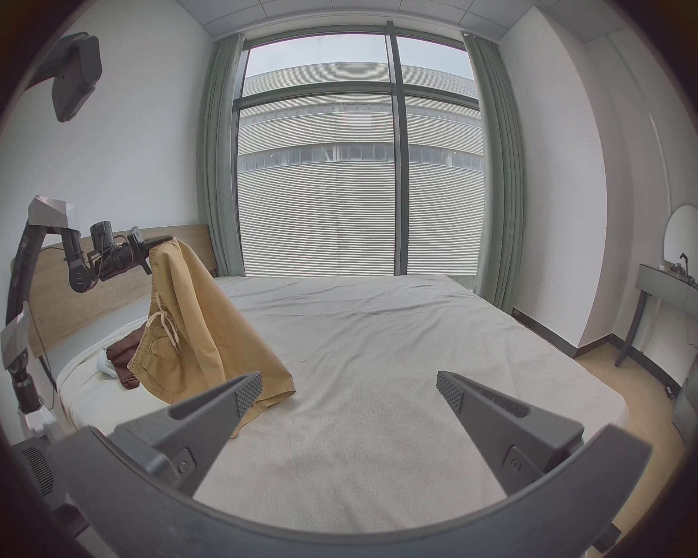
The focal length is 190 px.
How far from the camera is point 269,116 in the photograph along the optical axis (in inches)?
50.05

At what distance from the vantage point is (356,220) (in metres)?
1.527

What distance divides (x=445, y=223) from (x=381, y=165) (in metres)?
0.716

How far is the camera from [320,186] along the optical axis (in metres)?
1.445

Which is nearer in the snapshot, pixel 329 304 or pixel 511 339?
pixel 511 339

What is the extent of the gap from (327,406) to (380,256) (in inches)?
53.73

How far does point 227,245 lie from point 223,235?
8.5 cm

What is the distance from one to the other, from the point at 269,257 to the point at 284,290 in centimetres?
56.5

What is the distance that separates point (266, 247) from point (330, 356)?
1.310 m

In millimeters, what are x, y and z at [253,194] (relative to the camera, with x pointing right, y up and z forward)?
(-827, 743, 1447)

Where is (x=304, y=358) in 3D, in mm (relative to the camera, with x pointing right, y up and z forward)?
(-135, -242, 546)

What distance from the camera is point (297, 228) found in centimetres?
152.8

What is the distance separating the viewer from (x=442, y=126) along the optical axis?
47.92 inches

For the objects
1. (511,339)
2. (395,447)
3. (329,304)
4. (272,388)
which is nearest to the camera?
(395,447)

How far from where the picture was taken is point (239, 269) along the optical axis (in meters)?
1.496

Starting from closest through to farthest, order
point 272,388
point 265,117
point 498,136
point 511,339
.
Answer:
point 272,388 → point 511,339 → point 498,136 → point 265,117

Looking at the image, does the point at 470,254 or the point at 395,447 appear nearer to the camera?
the point at 395,447

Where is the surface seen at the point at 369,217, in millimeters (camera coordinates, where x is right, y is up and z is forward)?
(173, 523, 1524)

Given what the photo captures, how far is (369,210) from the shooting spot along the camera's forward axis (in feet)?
4.952

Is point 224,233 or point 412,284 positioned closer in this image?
point 412,284

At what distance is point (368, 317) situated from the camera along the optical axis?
805 millimetres

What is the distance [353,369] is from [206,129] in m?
2.049

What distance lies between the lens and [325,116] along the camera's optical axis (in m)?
1.285
